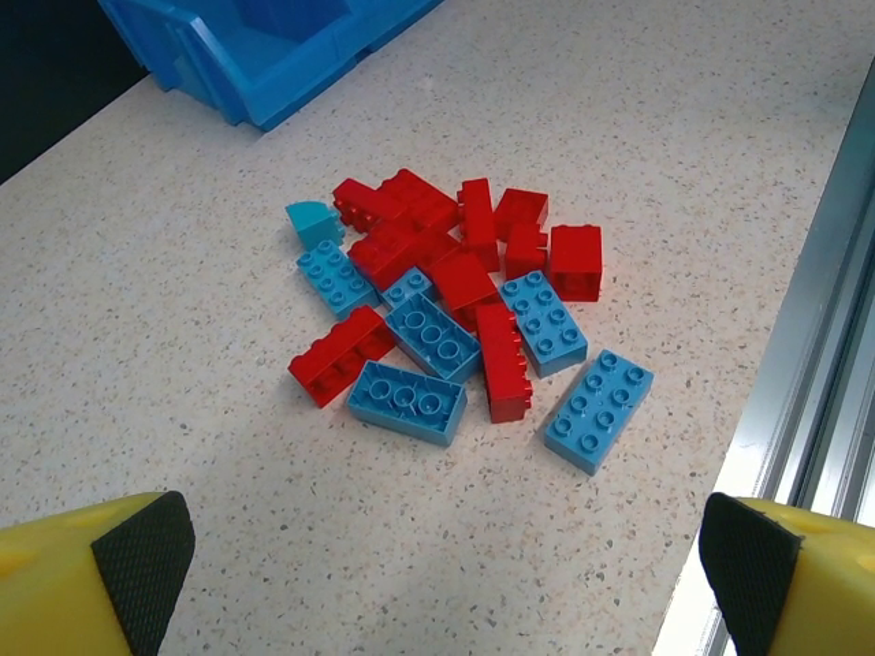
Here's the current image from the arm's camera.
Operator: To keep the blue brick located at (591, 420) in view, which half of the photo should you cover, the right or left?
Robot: left
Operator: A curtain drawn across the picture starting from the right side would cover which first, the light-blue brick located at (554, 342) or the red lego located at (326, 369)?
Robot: the light-blue brick
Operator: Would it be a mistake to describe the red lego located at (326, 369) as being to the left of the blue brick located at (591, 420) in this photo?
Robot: no
